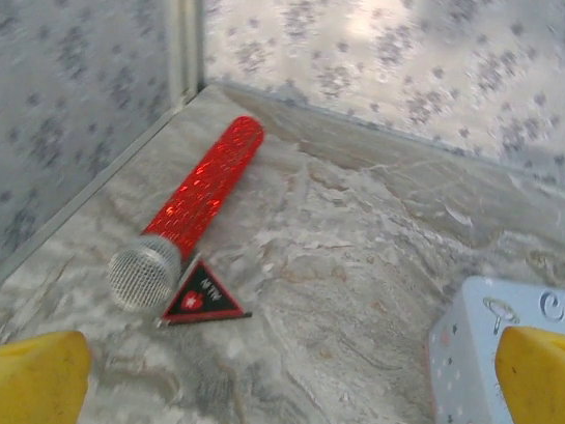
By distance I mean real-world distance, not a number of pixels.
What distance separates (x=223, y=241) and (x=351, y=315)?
0.126 m

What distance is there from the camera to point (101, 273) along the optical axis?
322 millimetres

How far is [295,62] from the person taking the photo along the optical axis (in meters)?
0.517

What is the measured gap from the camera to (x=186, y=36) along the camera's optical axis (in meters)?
0.516

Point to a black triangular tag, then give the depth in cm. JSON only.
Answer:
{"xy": [200, 295], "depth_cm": 31.0}

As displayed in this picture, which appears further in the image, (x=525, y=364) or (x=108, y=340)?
(x=108, y=340)

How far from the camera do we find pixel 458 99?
0.478 m

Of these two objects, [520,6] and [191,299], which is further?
[520,6]

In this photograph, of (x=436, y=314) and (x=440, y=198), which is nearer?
(x=436, y=314)

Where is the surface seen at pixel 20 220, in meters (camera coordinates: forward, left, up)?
(0.376, 0.243, -0.008)

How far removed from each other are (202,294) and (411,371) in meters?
0.163

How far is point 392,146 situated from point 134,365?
1.197ft

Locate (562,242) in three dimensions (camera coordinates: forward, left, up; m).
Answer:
(0.409, -0.285, -0.031)

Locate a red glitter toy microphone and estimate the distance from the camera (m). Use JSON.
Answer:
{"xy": [201, 193], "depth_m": 0.345}

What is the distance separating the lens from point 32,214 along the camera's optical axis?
15.25 inches

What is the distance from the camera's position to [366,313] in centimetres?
32.6

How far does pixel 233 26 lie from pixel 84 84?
209mm

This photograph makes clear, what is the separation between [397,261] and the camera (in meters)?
0.366

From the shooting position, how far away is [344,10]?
45.6 centimetres
